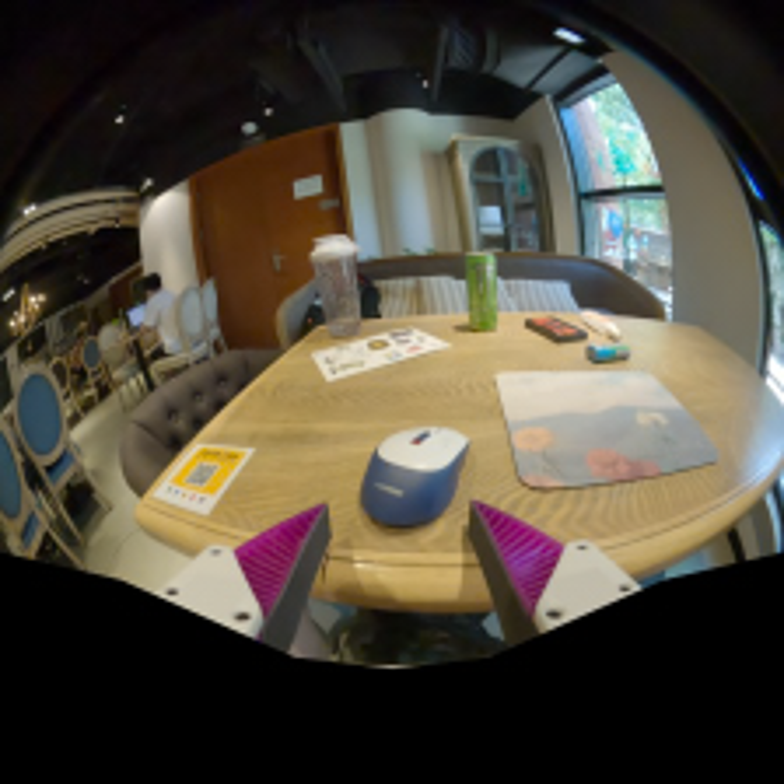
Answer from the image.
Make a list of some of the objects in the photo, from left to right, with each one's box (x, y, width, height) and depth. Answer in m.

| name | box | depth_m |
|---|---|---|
| gray tufted chair | [119, 350, 161, 147] | 0.623 |
| yellow QR code card | [154, 444, 102, 70] | 0.269 |
| brown wooden door | [192, 126, 154, 220] | 2.788 |
| clear plastic tumbler | [312, 234, 48, 102] | 0.555 |
| white printed paper | [312, 329, 140, 53] | 0.544 |
| blue and white computer mouse | [360, 427, 109, 101] | 0.207 |
| green can | [466, 252, 31, 80] | 0.510 |
| mouse pad | [497, 371, 221, 115] | 0.270 |
| black and red box | [525, 315, 63, 28] | 0.514 |
| blue cylindrical object | [584, 343, 46, 21] | 0.387 |

